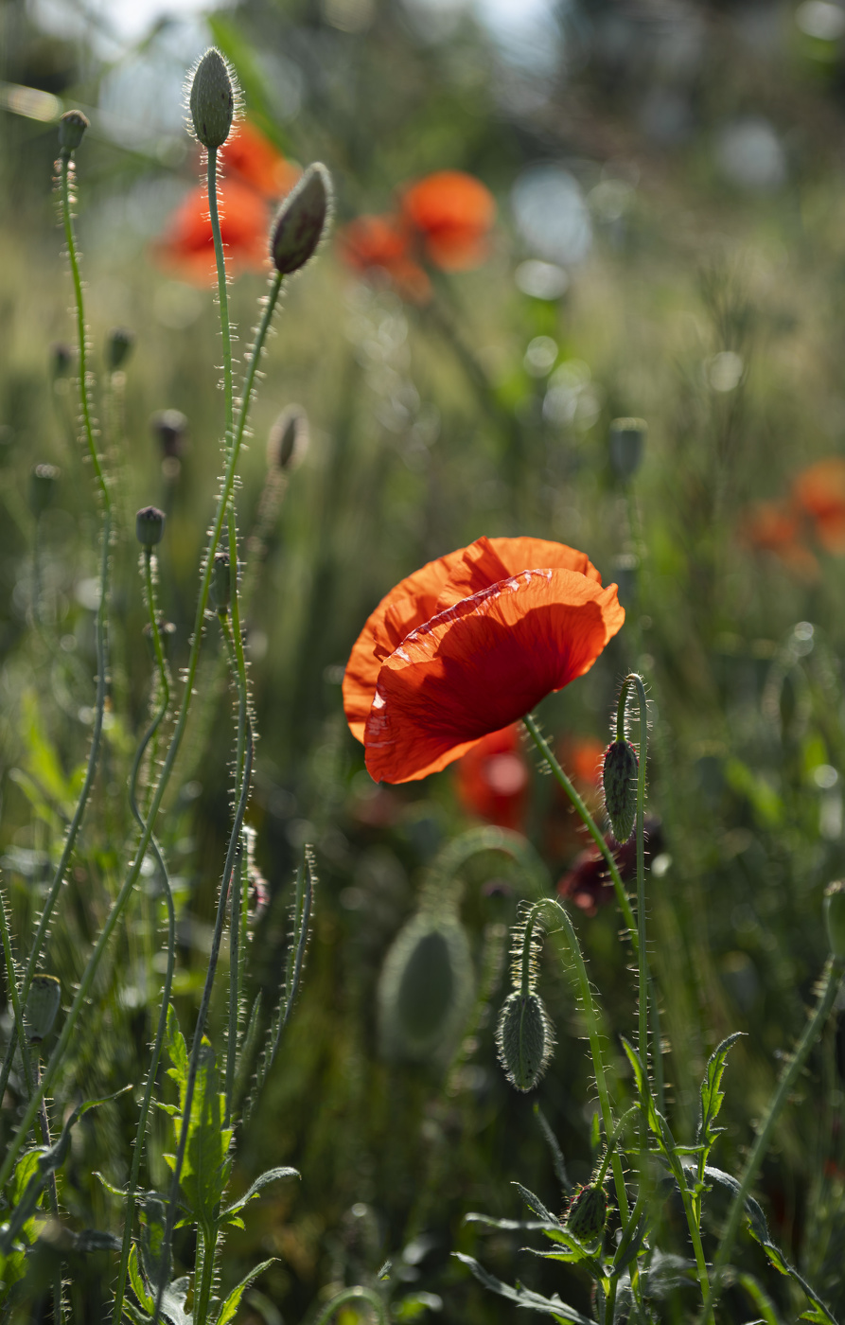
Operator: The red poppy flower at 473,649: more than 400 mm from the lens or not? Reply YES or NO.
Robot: NO
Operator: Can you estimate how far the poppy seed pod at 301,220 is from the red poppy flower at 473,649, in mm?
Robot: 84 mm
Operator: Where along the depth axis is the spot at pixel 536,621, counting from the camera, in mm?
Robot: 286 mm
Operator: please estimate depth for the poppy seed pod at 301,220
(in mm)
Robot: 281 mm
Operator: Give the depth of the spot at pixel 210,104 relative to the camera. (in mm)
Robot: 269 mm
